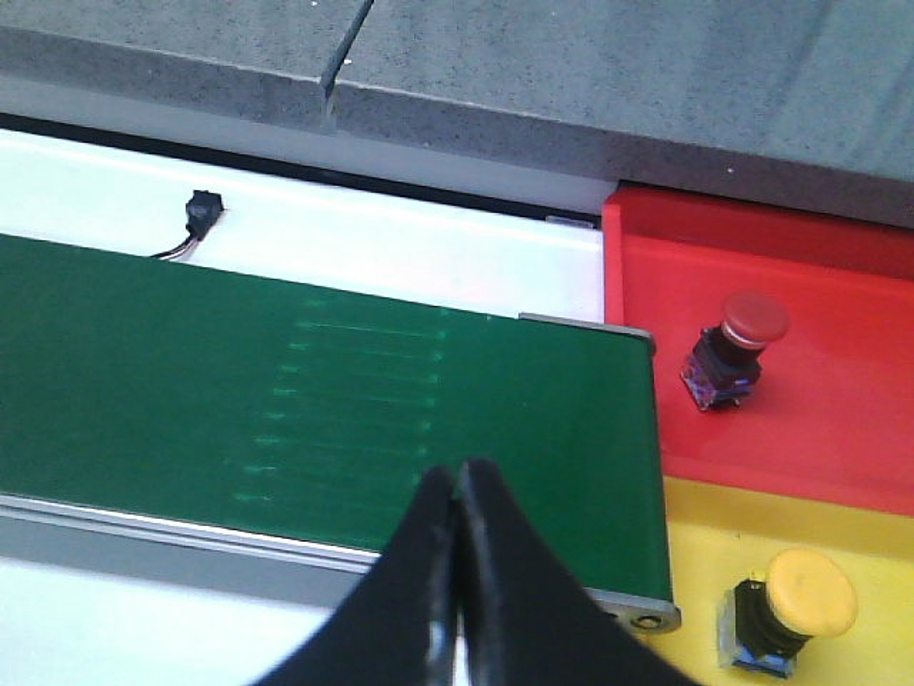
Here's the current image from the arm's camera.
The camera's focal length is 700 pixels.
I need to point straight at the yellow button at pixel [810, 593]. How much left/right, how much up/down? Right: 0.146 meters / down: 0.134 meters
Okay so which is closer to the fingers, the red-capped button at pixel [757, 320] or the red tray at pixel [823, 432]? The red-capped button
Give the along-axis distance from the fingertip plane to the yellow button at pixel [810, 593]. 0.134 meters
